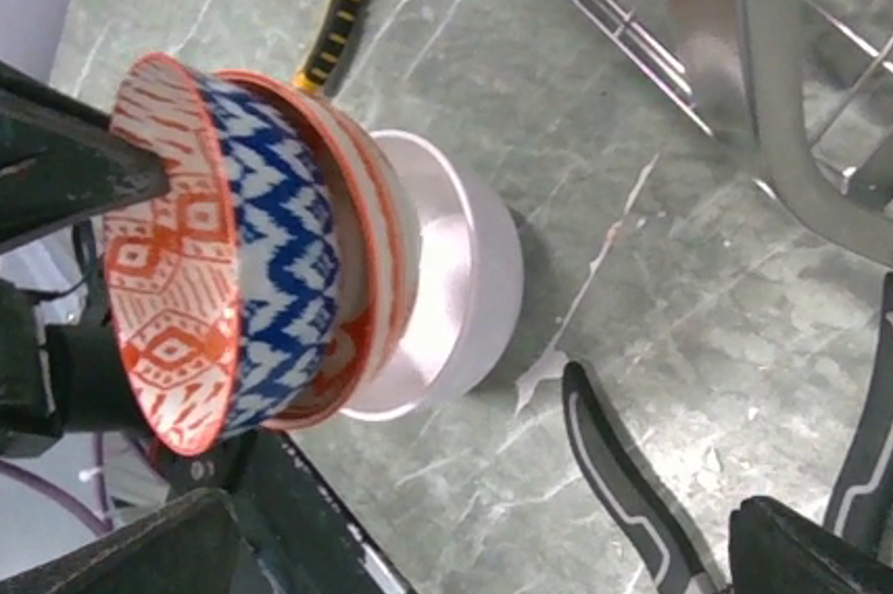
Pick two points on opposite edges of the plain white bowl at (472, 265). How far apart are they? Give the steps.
Actual size: about 8.9 cm
Opposite edges: (426, 404), (453, 166)
Size in the image = sqrt((453 - 426)^2 + (404 - 166)^2) = 240 px
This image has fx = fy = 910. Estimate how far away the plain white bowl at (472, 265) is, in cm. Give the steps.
Distance = focal length * actual size / size in the image = 910 * 8.9 / 240 = 33.7 cm
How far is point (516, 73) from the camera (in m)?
0.37
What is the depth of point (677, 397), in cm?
32.3
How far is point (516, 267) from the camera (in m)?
0.34
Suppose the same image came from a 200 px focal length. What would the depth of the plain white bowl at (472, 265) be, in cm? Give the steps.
Distance = focal length * actual size / size in the image = 200 * 8.9 / 240 = 7.4 cm
